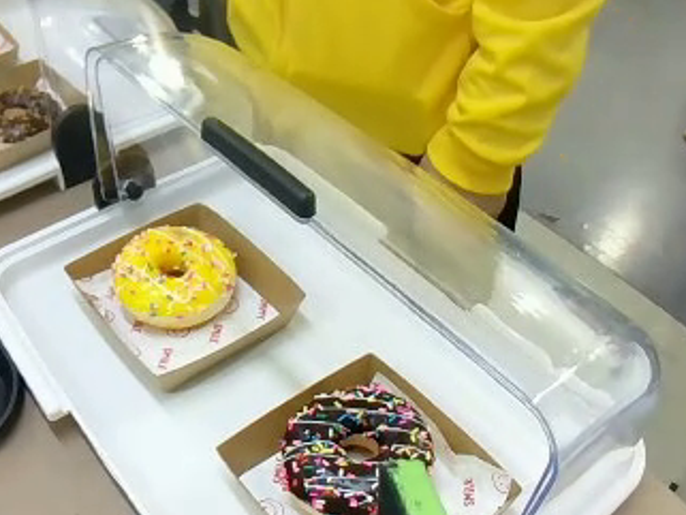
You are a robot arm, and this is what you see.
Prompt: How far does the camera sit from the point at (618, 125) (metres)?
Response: 2.41 m

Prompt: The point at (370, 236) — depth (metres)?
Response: 0.42 m

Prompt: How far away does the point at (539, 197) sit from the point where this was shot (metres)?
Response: 2.12 m

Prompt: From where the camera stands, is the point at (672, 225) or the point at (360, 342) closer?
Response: the point at (360, 342)

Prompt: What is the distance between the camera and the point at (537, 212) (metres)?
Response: 2.07 m

